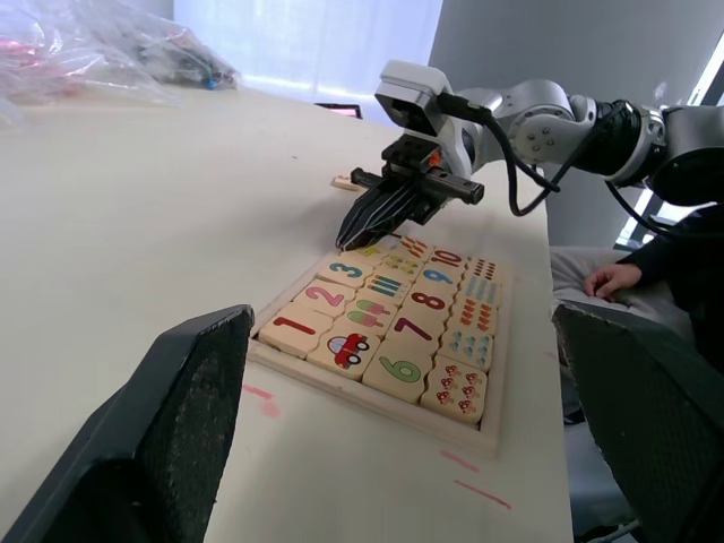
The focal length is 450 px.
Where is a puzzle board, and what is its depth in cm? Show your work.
Pixel: (396, 325)
Opposite edges: (297, 283), (504, 364)
Apparent span = sqrt((504 - 297)^2 + (364 - 283)^2) = 222 px
Actual span ≈ 12.6 cm
Depth = focal length * actual span / apparent span = 450 * 12.6 / 222 = 25.5 cm
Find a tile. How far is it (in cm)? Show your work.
Pixel: (295, 330)
Opposite edges: (271, 318), (318, 339)
Apparent span = sqrt((318 - 271)^2 + (339 - 318)^2) = 51 px
Actual span ≈ 2.7 cm
Depth = focal length * actual span / apparent span = 450 * 2.7 / 51 = 23.8 cm
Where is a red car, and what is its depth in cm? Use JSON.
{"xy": [345, 347], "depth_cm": 22.0}
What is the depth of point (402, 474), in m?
0.17
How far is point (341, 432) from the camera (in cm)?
17.7
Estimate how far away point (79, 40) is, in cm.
53.7
